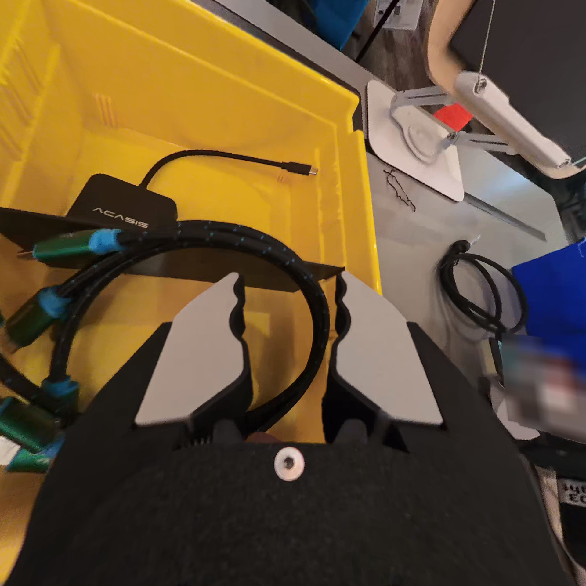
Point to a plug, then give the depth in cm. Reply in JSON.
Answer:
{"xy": [304, 170], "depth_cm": 22.9}

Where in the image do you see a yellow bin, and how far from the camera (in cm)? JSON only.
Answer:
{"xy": [196, 95], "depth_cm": 19.2}

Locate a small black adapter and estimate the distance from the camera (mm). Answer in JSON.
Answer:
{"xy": [123, 203], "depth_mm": 183}

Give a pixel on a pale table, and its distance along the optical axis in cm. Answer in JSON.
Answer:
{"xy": [412, 241], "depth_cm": 35.7}

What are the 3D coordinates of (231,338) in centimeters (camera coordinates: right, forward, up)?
(-2.1, 8.4, -1.5)

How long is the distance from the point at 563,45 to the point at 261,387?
43.6 centimetres

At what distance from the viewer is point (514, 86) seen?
0.255 metres

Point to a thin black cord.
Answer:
[472, 291]

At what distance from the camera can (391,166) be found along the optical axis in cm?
37.9

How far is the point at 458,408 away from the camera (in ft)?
0.206

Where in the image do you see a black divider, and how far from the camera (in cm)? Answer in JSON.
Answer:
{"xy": [177, 263], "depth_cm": 16.6}

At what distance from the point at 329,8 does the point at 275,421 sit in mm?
2132

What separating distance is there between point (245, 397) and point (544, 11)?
399mm

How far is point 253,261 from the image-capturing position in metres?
0.167

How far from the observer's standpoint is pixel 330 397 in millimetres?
77

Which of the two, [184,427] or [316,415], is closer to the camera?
[184,427]

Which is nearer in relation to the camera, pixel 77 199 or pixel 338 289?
pixel 338 289

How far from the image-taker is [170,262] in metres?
0.163

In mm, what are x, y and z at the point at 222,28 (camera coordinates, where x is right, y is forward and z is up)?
(-45, 157, 169)

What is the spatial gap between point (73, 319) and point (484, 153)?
764 millimetres

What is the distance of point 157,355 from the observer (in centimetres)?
7.8

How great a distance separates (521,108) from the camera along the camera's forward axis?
271mm
